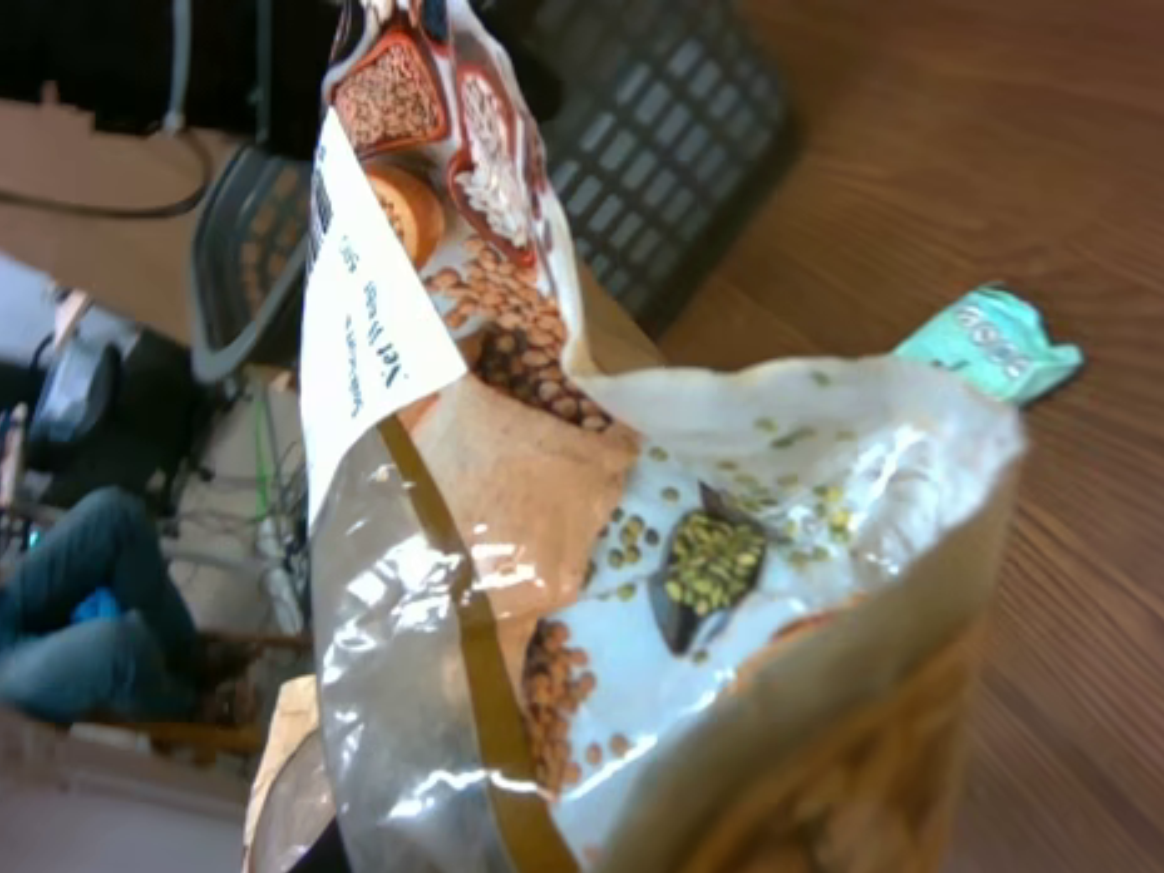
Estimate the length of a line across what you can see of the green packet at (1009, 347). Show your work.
Real size ≈ 7.6 cm
Edge pixels: (936, 316), (1070, 374)
Size in pixels = √((1070 − 936)² + (374 − 316)²) = 146 px
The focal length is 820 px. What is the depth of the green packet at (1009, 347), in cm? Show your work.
Depth = focal length × real size ÷ size in pixels = 820 × 7.6 ÷ 146 = 42.7 cm
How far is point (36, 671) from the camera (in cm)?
156.4
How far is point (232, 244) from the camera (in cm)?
66.5
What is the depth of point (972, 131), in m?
0.527
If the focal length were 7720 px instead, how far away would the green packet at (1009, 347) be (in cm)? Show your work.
Depth = focal length × real size ÷ size in pixels = 7720 × 7.6 ÷ 146 = 401.9 cm
